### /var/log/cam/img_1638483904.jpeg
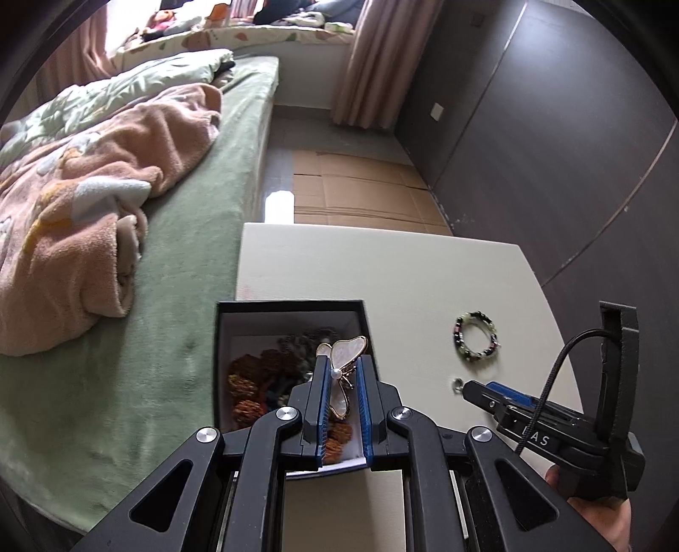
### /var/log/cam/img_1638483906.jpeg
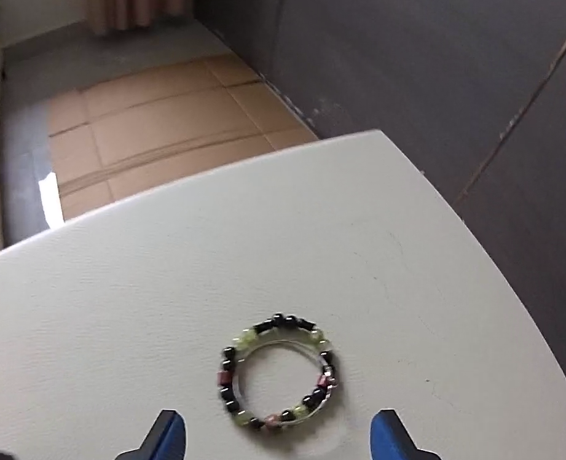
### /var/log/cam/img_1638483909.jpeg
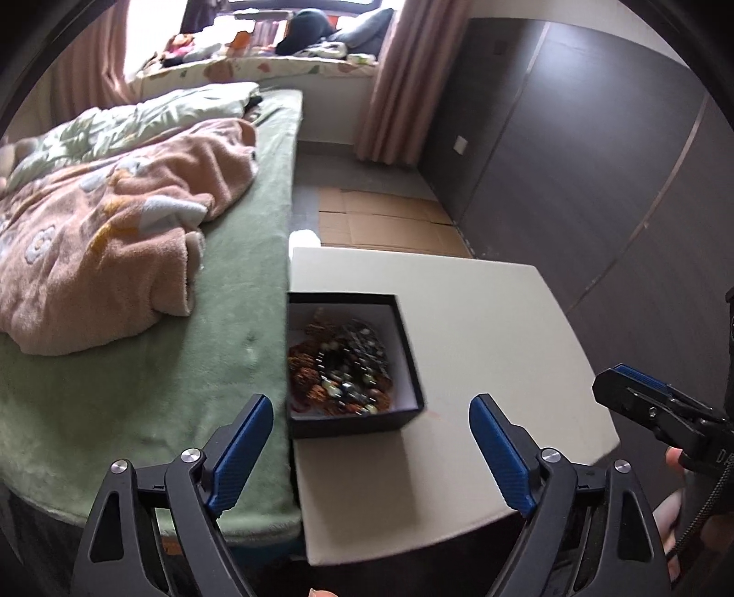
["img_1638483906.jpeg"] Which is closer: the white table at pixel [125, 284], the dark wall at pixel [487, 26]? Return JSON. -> {"value": "white table"}
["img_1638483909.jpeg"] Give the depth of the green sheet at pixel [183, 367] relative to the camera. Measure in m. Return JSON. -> {"value_m": 0.229}
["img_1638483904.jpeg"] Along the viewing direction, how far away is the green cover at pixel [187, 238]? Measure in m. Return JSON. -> {"value_m": 0.247}
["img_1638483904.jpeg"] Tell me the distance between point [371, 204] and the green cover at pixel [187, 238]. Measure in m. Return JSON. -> {"value_m": 0.905}
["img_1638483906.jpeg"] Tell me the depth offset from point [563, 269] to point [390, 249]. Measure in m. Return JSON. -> {"value_m": -0.244}
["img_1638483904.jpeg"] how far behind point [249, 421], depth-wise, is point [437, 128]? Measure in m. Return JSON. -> {"value_m": 0.922}
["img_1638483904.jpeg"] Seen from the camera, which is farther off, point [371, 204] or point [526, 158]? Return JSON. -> {"value": "point [371, 204]"}
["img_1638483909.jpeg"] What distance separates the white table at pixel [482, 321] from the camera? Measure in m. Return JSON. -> {"value_m": 0.355}
